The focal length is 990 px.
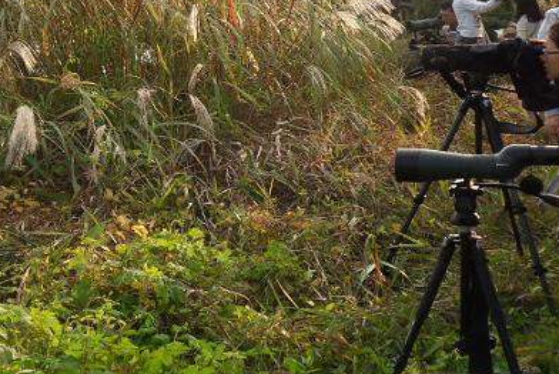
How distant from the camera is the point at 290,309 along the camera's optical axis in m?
4.40

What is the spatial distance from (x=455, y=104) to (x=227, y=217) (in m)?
3.36

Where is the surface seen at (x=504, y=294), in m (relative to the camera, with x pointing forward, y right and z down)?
(4.67, 1.04, 0.49)

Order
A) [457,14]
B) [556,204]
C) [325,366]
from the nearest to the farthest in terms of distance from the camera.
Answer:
[556,204] → [325,366] → [457,14]

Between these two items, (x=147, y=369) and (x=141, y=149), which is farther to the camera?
(x=141, y=149)

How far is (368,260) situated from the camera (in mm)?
4856

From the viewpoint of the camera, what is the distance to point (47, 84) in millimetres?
5818

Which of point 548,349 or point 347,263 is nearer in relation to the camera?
point 548,349

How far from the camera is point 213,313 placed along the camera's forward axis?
13.4 ft

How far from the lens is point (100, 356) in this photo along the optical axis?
325 centimetres

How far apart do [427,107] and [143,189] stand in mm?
2466

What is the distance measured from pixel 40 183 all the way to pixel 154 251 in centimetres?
125

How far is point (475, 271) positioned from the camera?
10.1ft

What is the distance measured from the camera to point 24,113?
5199mm

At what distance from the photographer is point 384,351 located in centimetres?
407

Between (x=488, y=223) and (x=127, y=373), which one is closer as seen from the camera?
(x=127, y=373)

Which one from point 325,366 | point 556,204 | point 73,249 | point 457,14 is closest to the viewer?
point 556,204

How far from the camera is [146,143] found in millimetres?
5453

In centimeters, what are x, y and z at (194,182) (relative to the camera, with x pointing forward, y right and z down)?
(557, -48, -3)

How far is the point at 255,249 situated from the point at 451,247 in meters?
1.90

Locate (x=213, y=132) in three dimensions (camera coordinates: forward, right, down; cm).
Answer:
(581, -39, -33)

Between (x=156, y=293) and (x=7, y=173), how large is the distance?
6.00 feet

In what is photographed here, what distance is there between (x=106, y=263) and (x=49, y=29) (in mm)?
2054
